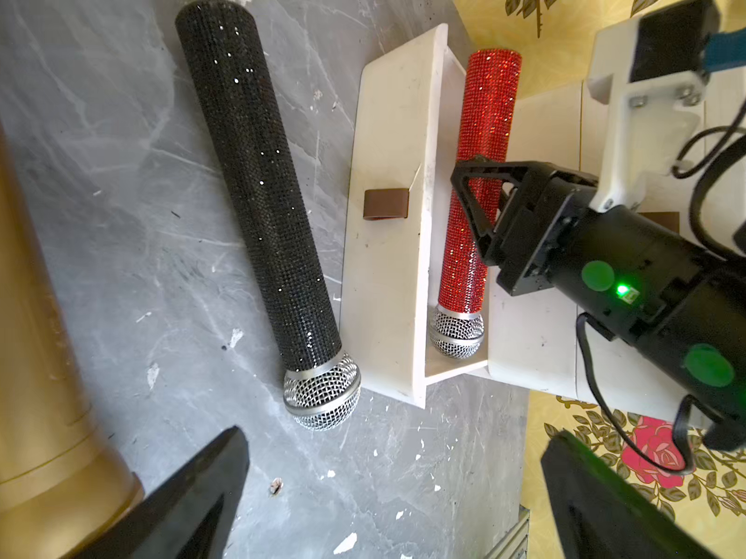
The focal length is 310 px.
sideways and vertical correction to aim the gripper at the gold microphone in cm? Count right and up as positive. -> [-11.8, -2.1]
